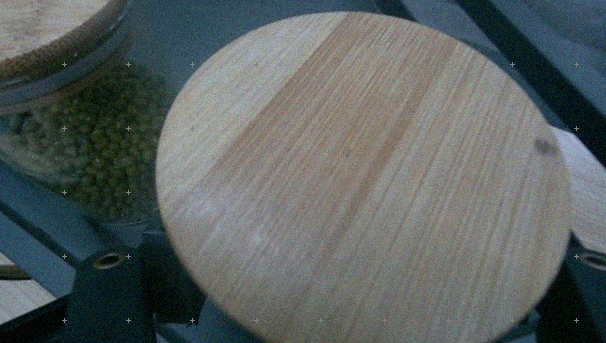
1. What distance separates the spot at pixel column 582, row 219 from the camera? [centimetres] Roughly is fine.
25
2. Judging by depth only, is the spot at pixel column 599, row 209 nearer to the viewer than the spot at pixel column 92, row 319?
no
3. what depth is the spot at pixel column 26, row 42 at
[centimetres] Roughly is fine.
8
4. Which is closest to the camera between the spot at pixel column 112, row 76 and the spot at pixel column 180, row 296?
spot at pixel column 180, row 296
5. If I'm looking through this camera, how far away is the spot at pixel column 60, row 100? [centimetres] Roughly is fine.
9
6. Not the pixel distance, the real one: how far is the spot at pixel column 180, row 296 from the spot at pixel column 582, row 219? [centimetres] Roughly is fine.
31
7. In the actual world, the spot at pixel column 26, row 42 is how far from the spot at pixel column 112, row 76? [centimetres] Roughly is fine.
2
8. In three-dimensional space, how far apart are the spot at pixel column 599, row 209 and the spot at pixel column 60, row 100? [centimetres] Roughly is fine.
36
